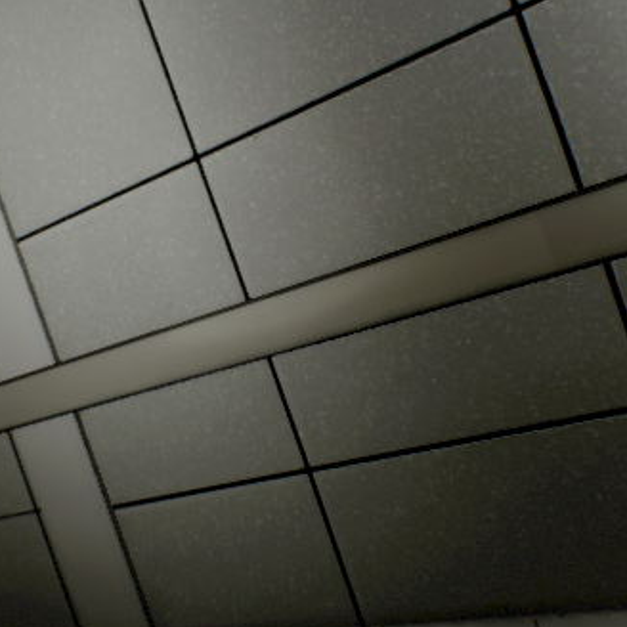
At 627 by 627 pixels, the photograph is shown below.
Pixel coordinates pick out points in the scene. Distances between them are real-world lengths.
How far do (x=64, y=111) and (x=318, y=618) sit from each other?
5.93 feet

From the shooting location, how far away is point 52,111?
1.89m

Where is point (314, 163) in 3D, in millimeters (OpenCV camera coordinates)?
(-6, -424, 1701)

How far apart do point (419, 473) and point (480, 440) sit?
7.7 inches

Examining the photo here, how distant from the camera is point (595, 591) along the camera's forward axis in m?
1.75

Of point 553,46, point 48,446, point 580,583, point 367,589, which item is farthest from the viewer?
point 48,446

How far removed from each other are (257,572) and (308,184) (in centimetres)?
125

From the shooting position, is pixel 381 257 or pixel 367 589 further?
pixel 367 589

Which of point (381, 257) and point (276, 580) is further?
point (276, 580)

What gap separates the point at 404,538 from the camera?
73.3 inches

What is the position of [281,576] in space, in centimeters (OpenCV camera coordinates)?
(-12, 82, 200)

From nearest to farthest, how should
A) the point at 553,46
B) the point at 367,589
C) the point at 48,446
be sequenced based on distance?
the point at 553,46 < the point at 367,589 < the point at 48,446

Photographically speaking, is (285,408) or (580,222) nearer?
(580,222)

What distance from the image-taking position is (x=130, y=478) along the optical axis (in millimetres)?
2094

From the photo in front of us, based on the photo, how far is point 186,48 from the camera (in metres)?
1.73

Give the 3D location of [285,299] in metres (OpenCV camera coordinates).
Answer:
(-0.09, -0.05, 1.75)

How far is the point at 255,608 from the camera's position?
6.75 ft

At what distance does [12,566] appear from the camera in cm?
233

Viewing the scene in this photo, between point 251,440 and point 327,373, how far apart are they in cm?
34

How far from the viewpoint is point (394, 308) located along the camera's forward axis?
1.68 m

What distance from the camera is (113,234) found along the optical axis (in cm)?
192

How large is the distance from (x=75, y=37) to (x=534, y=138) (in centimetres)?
139

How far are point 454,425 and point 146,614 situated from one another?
129 cm
